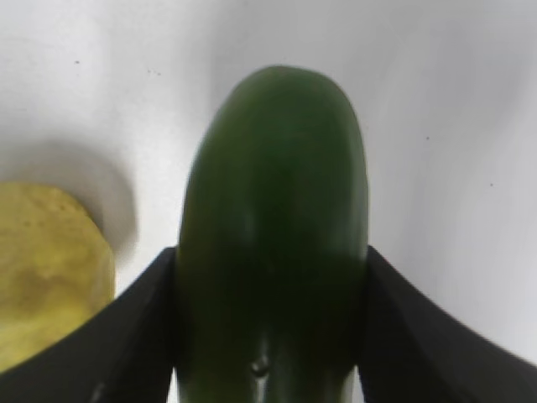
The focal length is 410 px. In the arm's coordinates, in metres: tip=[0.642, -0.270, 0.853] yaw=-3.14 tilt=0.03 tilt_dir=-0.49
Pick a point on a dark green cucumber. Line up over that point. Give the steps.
Dark green cucumber: pixel (277, 194)
Where the gripper would land: (266, 272)
Gap right in the image ≈ 0.002 m
Gap up in the image ≈ 0.036 m
Image right, in the arm's axes = (cos(yaw), sin(yaw)) = (cos(-3.14), sin(-3.14)) = (-1.000, -0.002)
Image up, in the arm's axes = (-sin(yaw), cos(yaw)) = (0.002, -1.000)
Move = gap right · image right + gap up · image up = 0.002 · (-1.000, -0.002) + 0.036 · (0.002, -1.000) = (-0.002, -0.036) m
New position = tip + move = (0.642, -0.270) + (-0.002, -0.036) = (0.640, -0.306) m
Length of the move = √((-0.002)² + (-0.036)²) = 0.036 m
Lined up before the move (within 0.02 m)? 0.036 ≥ 0.02, so no
